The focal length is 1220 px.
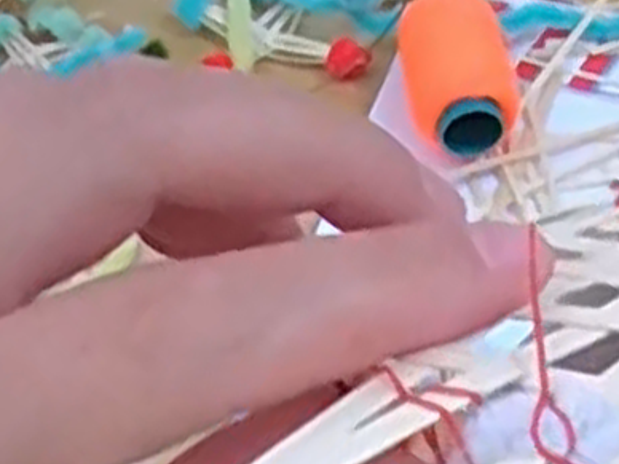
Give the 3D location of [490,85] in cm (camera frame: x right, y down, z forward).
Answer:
(5.1, -4.1, 34.2)

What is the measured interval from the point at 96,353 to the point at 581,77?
0.884ft

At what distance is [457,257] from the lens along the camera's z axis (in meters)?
0.144

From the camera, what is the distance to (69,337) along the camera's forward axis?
134 mm

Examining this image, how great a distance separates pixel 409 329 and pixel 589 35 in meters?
0.260

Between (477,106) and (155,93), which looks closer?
(155,93)

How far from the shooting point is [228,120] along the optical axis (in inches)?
5.63

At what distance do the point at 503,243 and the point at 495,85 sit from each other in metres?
0.201

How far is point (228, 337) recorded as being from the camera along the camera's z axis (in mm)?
135

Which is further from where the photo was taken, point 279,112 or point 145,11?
point 145,11

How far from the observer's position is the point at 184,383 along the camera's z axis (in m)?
0.133

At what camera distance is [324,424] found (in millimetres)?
143

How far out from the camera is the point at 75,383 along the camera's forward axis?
133 mm

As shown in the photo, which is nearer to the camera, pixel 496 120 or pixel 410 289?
pixel 410 289

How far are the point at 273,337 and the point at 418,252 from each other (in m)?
0.021

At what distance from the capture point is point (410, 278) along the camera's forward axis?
0.464 feet

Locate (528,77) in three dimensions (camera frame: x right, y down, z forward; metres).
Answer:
(0.067, -0.047, 0.371)

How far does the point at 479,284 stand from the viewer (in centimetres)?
14.4

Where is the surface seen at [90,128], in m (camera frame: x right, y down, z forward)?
(-0.025, -0.012, 0.140)

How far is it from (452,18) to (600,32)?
0.056 metres

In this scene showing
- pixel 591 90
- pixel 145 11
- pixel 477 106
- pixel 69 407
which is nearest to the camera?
pixel 69 407

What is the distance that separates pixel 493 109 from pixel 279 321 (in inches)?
8.41

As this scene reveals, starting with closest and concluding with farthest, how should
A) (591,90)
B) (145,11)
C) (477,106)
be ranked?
(477,106)
(591,90)
(145,11)
